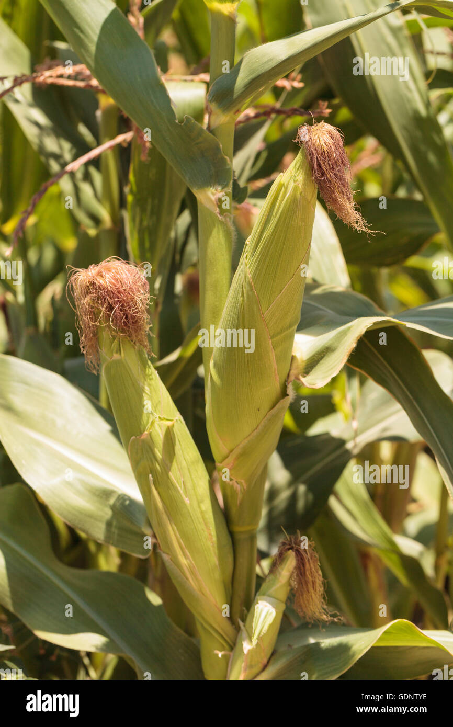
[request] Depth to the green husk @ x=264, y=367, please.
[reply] 54.9 centimetres.
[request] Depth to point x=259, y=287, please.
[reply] 53.4 centimetres.
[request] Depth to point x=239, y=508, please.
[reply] 60.4 centimetres.
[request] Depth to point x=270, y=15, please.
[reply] 80.6 centimetres.
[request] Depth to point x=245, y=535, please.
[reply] 61.6 centimetres.
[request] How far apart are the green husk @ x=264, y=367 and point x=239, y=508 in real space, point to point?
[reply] 10.8 centimetres.
